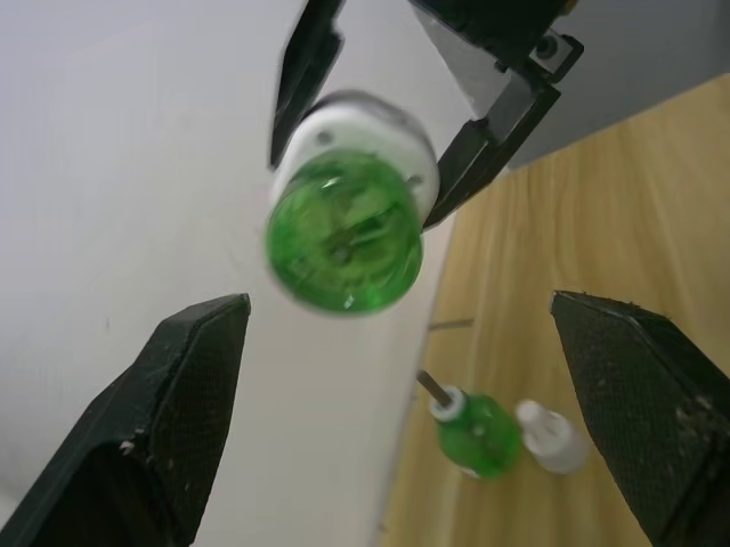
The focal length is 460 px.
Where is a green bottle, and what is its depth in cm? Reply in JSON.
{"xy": [477, 433], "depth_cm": 24.9}
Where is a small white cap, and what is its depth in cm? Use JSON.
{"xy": [449, 413], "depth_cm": 25.0}
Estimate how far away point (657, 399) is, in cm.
6.7
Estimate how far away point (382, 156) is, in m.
0.13
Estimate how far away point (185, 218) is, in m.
0.27
